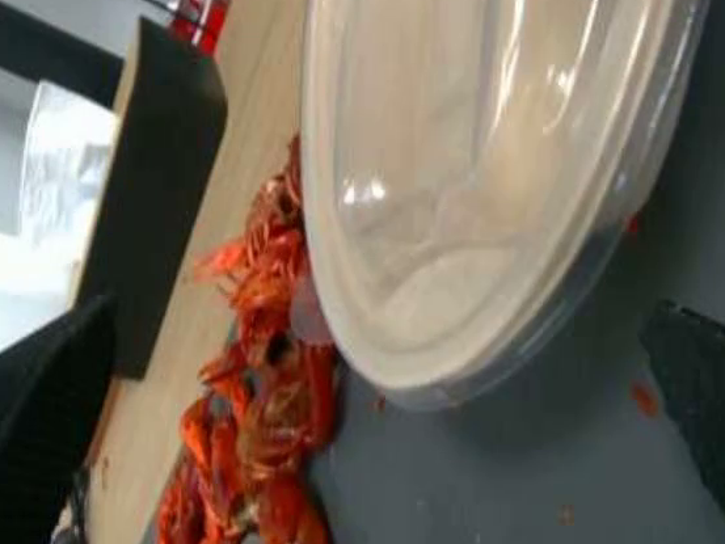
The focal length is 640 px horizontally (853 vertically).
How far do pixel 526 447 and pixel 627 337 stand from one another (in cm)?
4.3

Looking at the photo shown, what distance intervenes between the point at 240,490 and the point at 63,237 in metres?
0.333

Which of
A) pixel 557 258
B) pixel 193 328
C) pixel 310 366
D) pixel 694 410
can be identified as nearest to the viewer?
pixel 694 410

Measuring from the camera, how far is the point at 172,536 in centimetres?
37.4

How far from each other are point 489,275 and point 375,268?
50 millimetres

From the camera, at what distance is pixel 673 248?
0.180 meters

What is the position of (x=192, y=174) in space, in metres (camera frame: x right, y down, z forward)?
(-0.142, -0.060, 0.521)

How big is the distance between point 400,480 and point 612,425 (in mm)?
98

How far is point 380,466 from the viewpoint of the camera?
0.885 feet

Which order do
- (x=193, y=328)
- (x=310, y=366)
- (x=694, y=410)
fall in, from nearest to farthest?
1. (x=694, y=410)
2. (x=310, y=366)
3. (x=193, y=328)

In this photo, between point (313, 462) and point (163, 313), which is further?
point (163, 313)

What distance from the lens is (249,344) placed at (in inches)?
13.85

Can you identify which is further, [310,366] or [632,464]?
[310,366]

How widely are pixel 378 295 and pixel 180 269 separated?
407 millimetres

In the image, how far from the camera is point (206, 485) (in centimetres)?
34.3

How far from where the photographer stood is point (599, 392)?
190 mm

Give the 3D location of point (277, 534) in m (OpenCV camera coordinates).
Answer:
(-0.038, 0.087, 0.277)

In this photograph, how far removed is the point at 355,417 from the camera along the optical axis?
0.954 ft

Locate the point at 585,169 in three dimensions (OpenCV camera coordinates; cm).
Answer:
(4.4, -1.5, 12.9)

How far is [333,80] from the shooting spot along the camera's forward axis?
0.224m

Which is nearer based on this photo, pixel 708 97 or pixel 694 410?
pixel 694 410

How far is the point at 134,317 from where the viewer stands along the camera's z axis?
1.833 feet

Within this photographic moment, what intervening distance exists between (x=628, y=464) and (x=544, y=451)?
2.9 centimetres
